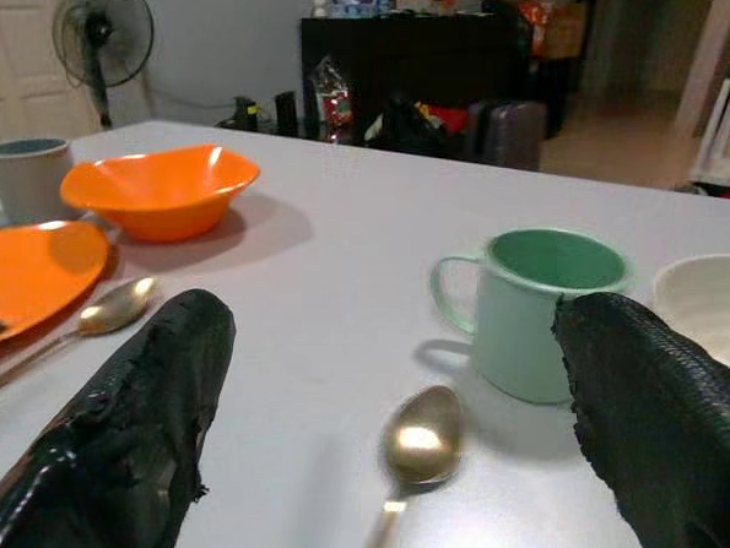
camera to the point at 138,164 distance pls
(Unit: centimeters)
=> Around 53.7 cm.
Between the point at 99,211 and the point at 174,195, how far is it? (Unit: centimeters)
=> 13.4 cm
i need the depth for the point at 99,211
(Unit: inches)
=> That's 16.2 in.
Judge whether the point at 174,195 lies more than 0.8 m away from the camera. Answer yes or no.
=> no
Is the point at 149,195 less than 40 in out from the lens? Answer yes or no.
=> yes
